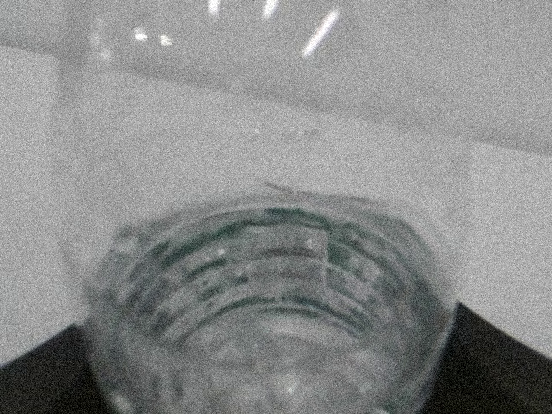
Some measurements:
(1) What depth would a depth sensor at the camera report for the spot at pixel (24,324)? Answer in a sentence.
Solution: Along the camera's viewing axis, the spot at pixel (24,324) is 7 inches out.
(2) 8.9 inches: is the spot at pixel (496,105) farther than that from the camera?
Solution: yes
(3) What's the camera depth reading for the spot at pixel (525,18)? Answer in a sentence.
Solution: Measured from the camera, the spot at pixel (525,18) is 11 inches away.
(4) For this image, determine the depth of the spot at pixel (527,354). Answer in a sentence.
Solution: The range from the camera to the spot at pixel (527,354) is 3 inches.
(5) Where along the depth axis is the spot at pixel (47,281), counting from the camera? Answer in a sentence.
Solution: The spot at pixel (47,281) has a depth from the camera of 8 inches.
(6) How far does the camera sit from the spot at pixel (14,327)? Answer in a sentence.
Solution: Measured from the camera, the spot at pixel (14,327) is 7 inches away.
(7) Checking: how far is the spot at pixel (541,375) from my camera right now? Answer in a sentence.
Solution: The distance from the camera to the spot at pixel (541,375) comes out to 3 inches.
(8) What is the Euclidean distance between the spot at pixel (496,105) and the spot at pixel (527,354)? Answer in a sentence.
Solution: From the spot at pixel (496,105) to the spot at pixel (527,354) it is 11 inches.
